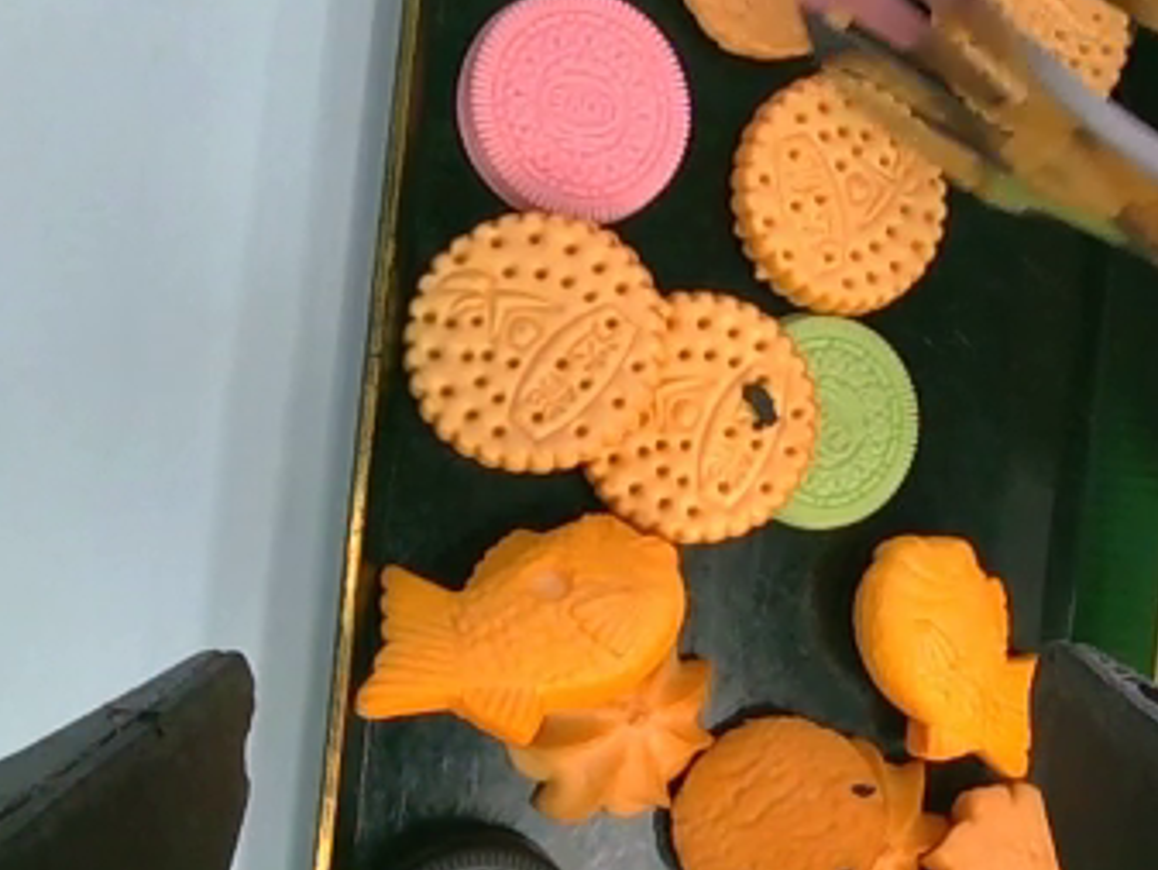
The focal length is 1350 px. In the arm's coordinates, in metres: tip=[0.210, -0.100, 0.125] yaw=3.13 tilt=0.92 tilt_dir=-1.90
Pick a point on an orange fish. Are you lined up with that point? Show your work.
Orange fish: pixel (561, 620)
Going straight down, the gripper lands at: (433, 606)
Offset right in the picture: about 0.021 m
Offset up in the picture: about -0.003 m
Picture right, in the arm's axes = (cos(yaw), sin(yaw)) = (cos(3.13), sin(3.13)) = (-1.000, 0.012)
Picture up, in the arm's axes = (-sin(yaw), cos(yaw)) = (-0.012, -1.000)
Move = offset right * picture right + offset up * picture up = 0.021 * (-1.000, 0.012) + (-0.003) * (-0.012, -1.000) = (-0.021, 0.003) m
Goal = tip + move = (0.210, -0.100) + (-0.021, 0.003) = (0.189, -0.097) m
Distance to move = sqrt((-0.021)^2 + 0.003^2) = 0.021 m
Lined up (within 0.02 m)? 0.021 >= 0.02, so no
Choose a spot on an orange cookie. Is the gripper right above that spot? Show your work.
Orange cookie: pixel (541, 318)
Going straight down, the gripper lands at: (433, 606)
Offset right in the picture: about 0.019 m
Offset up in the picture: about 0.051 m
Picture right, in the arm's axes = (cos(yaw), sin(yaw)) = (cos(3.13), sin(3.13)) = (-1.000, 0.012)
Picture up, in the arm's axes = (-sin(yaw), cos(yaw)) = (-0.012, -1.000)
Move = offset right * picture right + offset up * picture up = 0.019 * (-1.000, 0.012) + 0.051 * (-0.012, -1.000) = (-0.020, -0.051) m
Goal = tip + move = (0.210, -0.100) + (-0.020, -0.051) = (0.190, -0.151) m
Distance to move = sqrt((-0.020)^2 + (-0.051)^2) = 0.055 m
Lined up (within 0.02 m)? 0.055 >= 0.02, so no
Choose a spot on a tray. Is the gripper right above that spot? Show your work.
Tray: pixel (1042, 345)
Going straight down, the gripper lands at: (433, 606)
Offset right in the picture: about 0.144 m
Offset up in the picture: about 0.053 m
Picture right, in the arm's axes = (cos(yaw), sin(yaw)) = (cos(3.13), sin(3.13)) = (-1.000, 0.012)
Picture up, in the arm's axes = (-sin(yaw), cos(yaw)) = (-0.012, -1.000)
Move = offset right * picture right + offset up * picture up = 0.144 * (-1.000, 0.012) + 0.053 * (-0.012, -1.000) = (-0.145, -0.051) m
Goal = tip + move = (0.210, -0.100) + (-0.145, -0.051) = (0.065, -0.151) m
Distance to move = sqrt((-0.145)^2 + (-0.051)^2) = 0.154 m
Lined up (within 0.02 m)? 0.154 >= 0.02, so no
